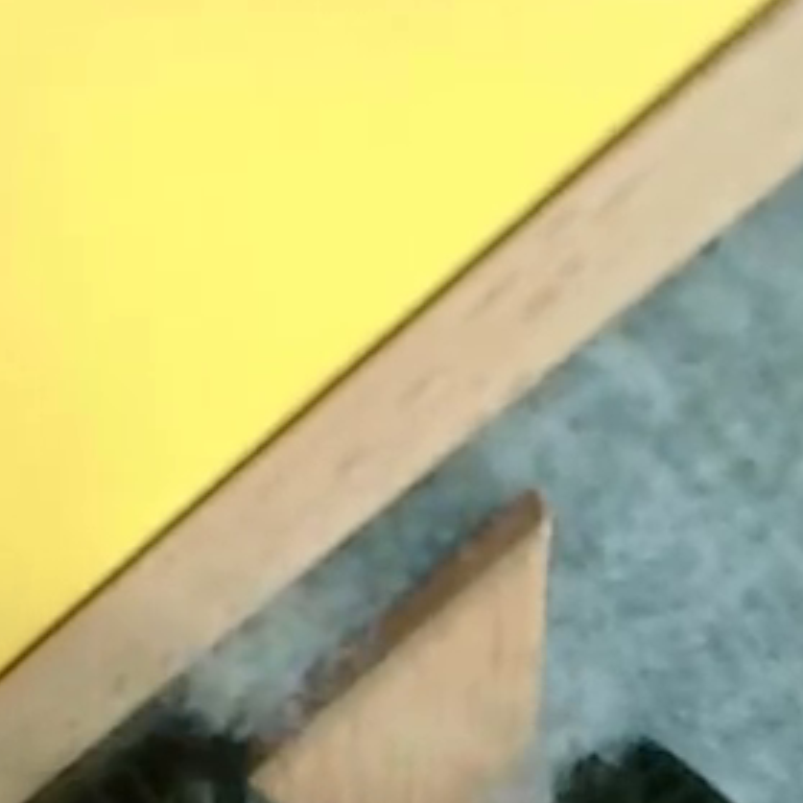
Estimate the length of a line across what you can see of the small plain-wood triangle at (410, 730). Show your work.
Real size: about 2.1 cm
Opposite edges: (295, 724), (536, 738)
Size in pixels = sqrt((536 - 295)^2 + (738 - 724)^2) = 241 px
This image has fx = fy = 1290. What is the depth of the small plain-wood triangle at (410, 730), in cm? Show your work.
Distance = focal length * real size / size in pixels = 1290 * 2.1 / 241 = 11.2 cm
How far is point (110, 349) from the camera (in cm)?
9.4
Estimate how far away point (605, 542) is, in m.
0.111
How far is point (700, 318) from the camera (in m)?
0.102
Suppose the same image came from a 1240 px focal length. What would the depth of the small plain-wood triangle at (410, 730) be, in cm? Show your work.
Distance = focal length * real size / size in pixels = 1240 * 2.1 / 241 = 10.8 cm
